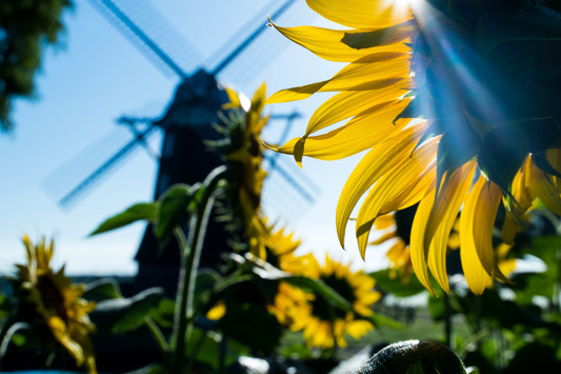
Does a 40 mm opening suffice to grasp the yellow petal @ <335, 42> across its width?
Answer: yes
